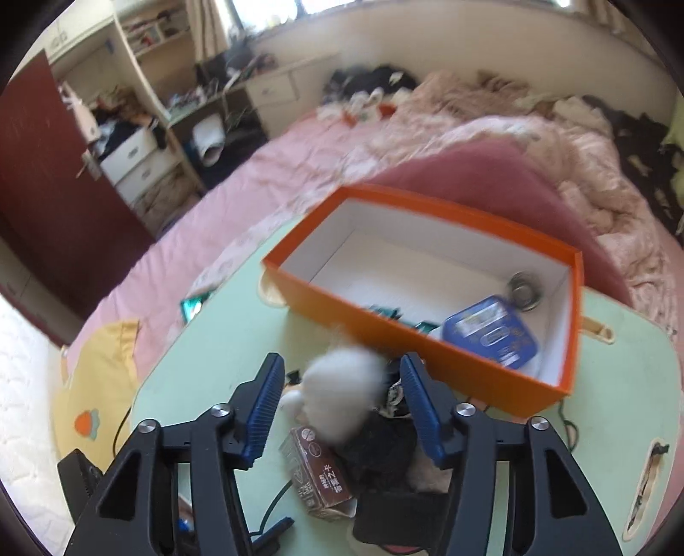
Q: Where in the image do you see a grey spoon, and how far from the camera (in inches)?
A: The camera can't see the grey spoon from here.
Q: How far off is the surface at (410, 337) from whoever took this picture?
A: 6.2 in.
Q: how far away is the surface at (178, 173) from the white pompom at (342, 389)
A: 74.0 in.
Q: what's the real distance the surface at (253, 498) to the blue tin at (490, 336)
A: 9.0 in.
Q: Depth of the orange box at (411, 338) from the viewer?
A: 6.2 in.
